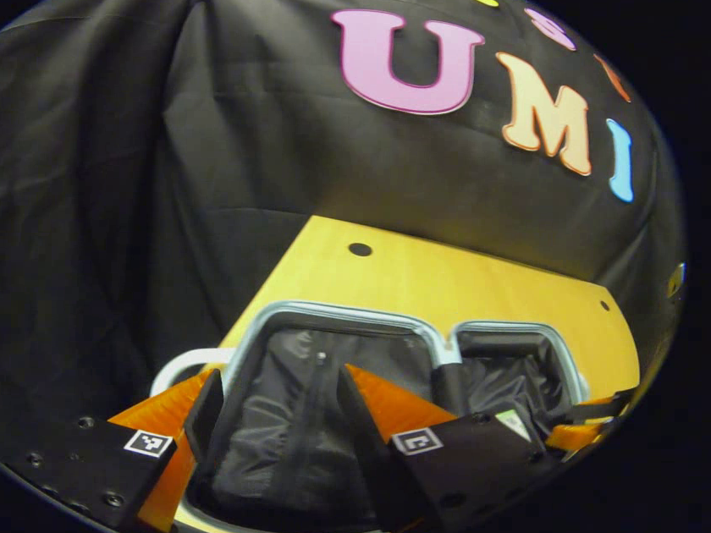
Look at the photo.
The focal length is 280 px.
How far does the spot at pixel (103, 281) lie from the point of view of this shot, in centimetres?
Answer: ~40.5 centimetres
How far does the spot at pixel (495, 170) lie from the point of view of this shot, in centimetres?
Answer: ~54.3 centimetres
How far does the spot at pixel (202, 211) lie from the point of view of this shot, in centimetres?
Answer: ~63.0 centimetres
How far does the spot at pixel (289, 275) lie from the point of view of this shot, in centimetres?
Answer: ~46.8 centimetres
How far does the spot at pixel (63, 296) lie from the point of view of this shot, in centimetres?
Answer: ~28.9 centimetres
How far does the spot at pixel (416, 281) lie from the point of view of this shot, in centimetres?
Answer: ~53.0 centimetres
